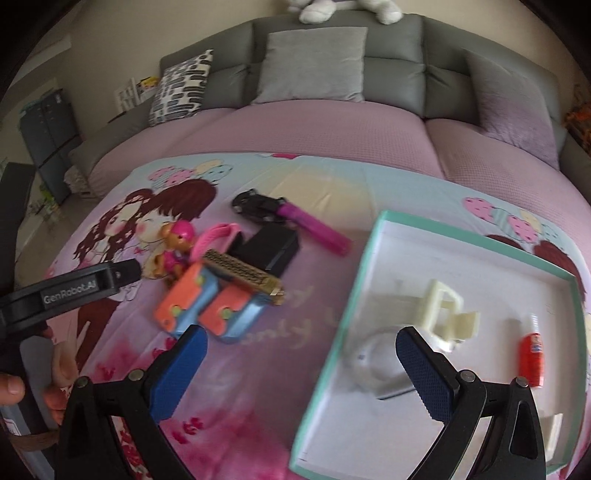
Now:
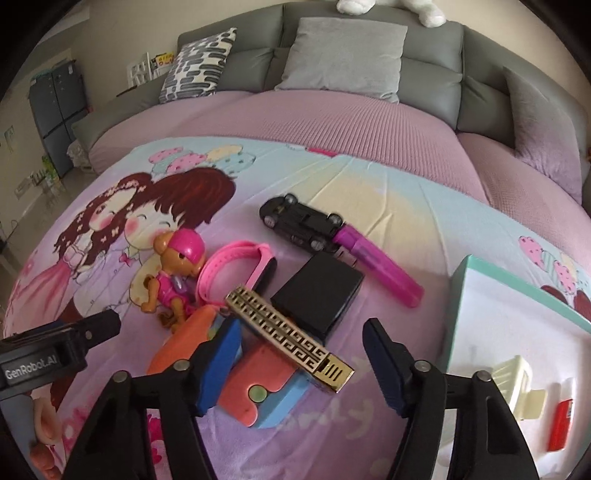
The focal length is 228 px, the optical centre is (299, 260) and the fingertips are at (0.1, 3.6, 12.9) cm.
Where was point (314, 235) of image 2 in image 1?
[267, 213]
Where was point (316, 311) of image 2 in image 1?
[261, 256]
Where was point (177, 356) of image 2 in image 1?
[175, 300]
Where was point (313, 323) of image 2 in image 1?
[260, 262]
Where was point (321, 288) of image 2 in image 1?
[267, 243]
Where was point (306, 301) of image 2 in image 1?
[256, 251]
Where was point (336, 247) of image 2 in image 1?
[282, 219]
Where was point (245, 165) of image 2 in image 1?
[224, 174]
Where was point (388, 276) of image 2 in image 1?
[318, 233]
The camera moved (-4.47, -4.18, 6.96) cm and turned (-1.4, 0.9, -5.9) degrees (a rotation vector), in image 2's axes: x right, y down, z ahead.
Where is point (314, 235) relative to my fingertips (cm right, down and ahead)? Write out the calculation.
In image 1: (267, 213)
Lens distortion: small
Corrected for the turn = (267, 213) rotated by (1.4, -0.9, 5.9) degrees = (268, 204)
Shift in x = 268 - 314 = -46 px
Pixels from centre = 268 - 299 = -31 px
Depth = (focal length · move right - pixels from centre · move ahead) / shift = (228 · (-4.47) - (-31) · 6.96) / (-46) = (-1019.16 - (-215.76)) / (-46) = -803.4 / (-46) = 17.5 cm
Right of the camera = (x - centre x) · depth / focal length = (314 - 299) · 17.5 / 228 = 1.2 cm
Down from the camera = (y - centre y) · depth / focal length = (235 - 260) · 17.5 / 228 = -1.9 cm
From the fingertips = (right, down, depth) - fingertips = (1.2, -1.9, 17.5) - (0.1, 3.6, 12.9) = (1.1, -5.5, 4.6) cm
Between the fingers? no
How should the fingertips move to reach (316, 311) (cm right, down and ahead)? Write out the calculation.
In image 1: (261, 256)
Lens distortion: small
Corrected for the turn = (261, 256) rotated by (1.4, -0.9, 5.9) degrees = (258, 246)
Shift in y = 246 - 311 = -65 px
Pixels from centre = 246 - 260 = -14 px
Depth = (focal length · move down - pixels from centre · move ahead) / shift = (228 · (-4.18) - (-14) · 6.96) / (-65) = (-953.04 - (-97.44)) / (-65) = -855.6 / (-65) = 13.2 cm
Right of the camera = (x - centre x) · depth / focal length = (316 - 299) · 13.2 / 228 = 1.0 cm
Down from the camera = (y - centre y) · depth / focal length = (311 - 260) · 13.2 / 228 = 3.0 cm
From the fingertips = (right, down, depth) - fingertips = (1.0, 3.0, 13.2) - (0.1, 3.6, 12.9) = (0.9, -0.6, 0.3) cm
Between the fingers? yes
